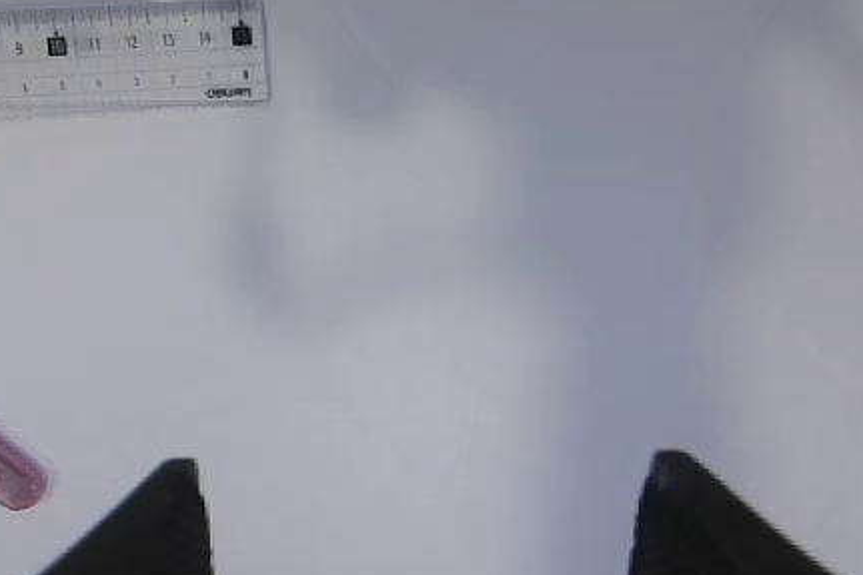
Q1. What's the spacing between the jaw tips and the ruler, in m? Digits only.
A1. 0.210

